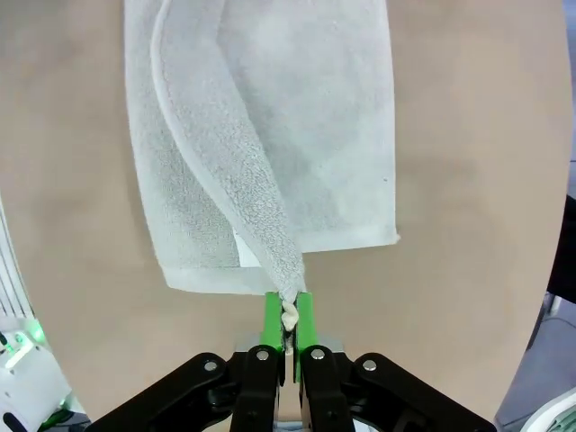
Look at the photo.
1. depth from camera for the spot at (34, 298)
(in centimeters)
Approx. 27.1 cm.
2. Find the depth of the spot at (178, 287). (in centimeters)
Approx. 26.8 cm.
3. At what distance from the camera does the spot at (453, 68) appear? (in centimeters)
Approx. 22.3 cm.
